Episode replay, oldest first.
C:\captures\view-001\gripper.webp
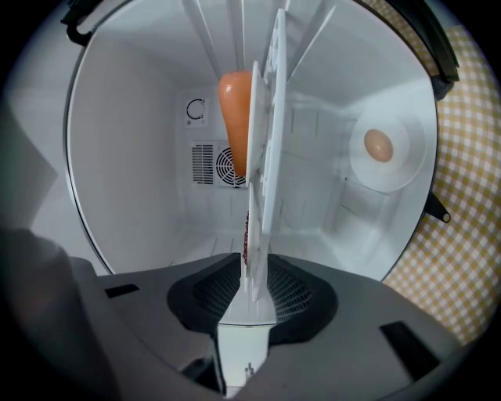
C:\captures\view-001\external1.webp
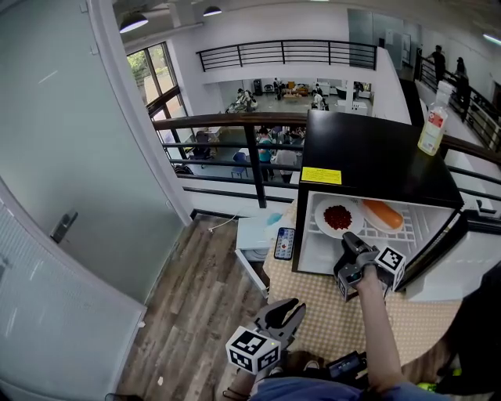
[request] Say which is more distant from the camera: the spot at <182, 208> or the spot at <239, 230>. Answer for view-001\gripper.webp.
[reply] The spot at <239, 230>
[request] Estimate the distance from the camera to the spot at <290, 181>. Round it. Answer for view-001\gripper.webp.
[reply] Approximately 10 inches
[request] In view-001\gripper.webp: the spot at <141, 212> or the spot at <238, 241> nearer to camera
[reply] The spot at <141, 212>
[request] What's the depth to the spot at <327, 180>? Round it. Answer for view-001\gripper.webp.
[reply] Approximately 10 inches
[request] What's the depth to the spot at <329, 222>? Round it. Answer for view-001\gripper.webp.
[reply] Approximately 11 inches
